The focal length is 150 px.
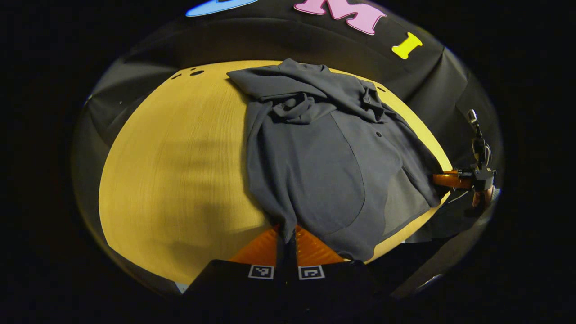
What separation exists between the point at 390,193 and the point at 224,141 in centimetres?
27.7

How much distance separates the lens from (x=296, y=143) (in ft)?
0.680

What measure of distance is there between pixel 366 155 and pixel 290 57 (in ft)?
1.806

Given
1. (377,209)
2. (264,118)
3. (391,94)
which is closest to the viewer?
(377,209)

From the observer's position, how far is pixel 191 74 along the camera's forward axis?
1.112ft

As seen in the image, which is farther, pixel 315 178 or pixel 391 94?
pixel 391 94

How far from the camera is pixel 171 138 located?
0.618 feet

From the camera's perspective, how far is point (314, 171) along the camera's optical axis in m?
0.189

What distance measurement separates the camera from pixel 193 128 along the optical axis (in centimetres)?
20.8

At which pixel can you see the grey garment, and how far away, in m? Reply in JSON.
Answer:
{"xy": [315, 166], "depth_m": 0.193}

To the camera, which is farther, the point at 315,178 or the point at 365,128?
the point at 365,128

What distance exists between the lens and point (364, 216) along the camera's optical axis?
0.160 metres

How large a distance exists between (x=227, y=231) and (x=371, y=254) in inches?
6.91

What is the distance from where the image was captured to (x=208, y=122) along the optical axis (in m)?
0.217

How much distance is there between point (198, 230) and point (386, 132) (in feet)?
1.344

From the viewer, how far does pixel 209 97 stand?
262mm

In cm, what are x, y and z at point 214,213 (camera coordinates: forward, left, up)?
(14.0, 8.2, -6.2)

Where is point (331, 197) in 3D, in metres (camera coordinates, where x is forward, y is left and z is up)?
(0.171, -0.056, -0.045)
